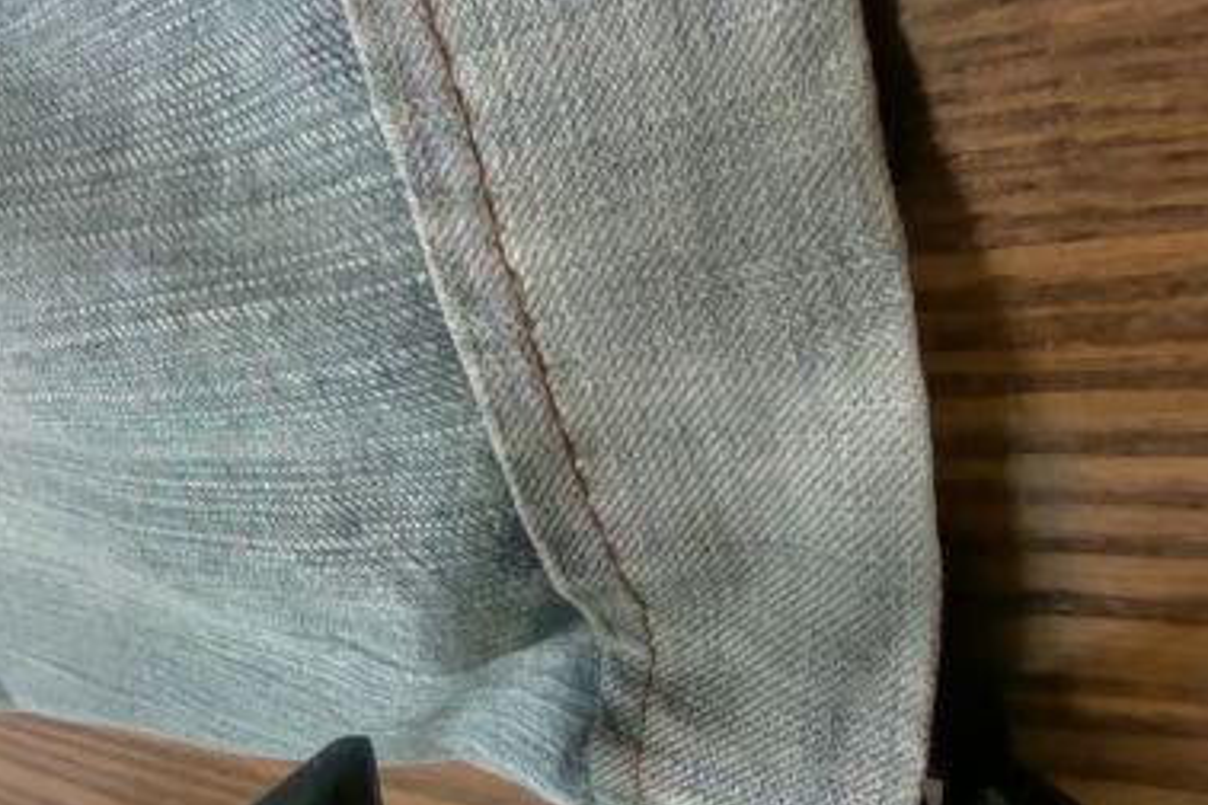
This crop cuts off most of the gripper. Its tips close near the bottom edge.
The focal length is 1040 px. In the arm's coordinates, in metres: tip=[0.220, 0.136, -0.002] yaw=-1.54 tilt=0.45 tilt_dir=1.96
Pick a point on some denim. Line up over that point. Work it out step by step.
Denim: pixel (302, 394)
Spot straight below the gripper: (684, 792)
Gap right in the image ~ -0.045 m
Gap up in the image ~ 0.026 m
Image right, in the arm's axes = (cos(yaw), sin(yaw)) = (cos(-1.54), sin(-1.54)) = (0.031, -1.000)
Image up, in the arm's axes = (-sin(yaw), cos(yaw)) = (1.000, 0.031)
Move = gap right * image right + gap up * image up = -0.045 * (0.031, -1.000) + 0.026 * (1.000, 0.031) = (0.025, 0.046) m
New position = tip + move = (0.220, 0.136) + (0.025, 0.046) = (0.245, 0.182) m
Length of the move = sqrt(0.025**2 + 0.046**2) = 0.052 m
Lined up already (within 0.02 m)? 0.052 >= 0.02, so no
